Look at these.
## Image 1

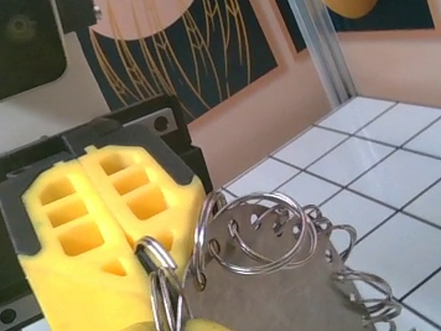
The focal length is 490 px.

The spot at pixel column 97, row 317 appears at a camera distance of 10.8 cm.
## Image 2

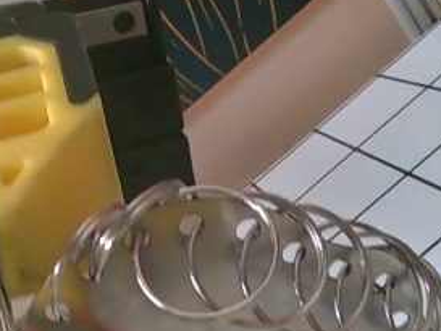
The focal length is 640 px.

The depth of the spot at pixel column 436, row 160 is 61.0 cm.
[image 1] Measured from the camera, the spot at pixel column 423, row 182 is 62.4 cm away.
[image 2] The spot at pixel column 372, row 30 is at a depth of 86.2 cm.
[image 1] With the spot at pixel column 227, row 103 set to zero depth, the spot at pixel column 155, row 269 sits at -77.1 cm.
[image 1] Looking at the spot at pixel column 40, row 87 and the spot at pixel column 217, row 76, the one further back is the spot at pixel column 217, row 76.
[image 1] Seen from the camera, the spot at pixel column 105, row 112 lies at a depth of 18.8 cm.
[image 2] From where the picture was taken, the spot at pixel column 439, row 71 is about 72.8 cm away.
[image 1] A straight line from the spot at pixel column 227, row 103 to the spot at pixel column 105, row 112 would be 69.8 cm long.
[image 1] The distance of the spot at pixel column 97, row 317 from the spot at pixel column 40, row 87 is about 8.7 cm.
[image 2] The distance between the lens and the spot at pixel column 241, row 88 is 82.9 cm.
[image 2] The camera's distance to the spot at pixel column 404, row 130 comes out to 68.3 cm.
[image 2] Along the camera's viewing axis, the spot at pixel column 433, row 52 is 77.1 cm out.
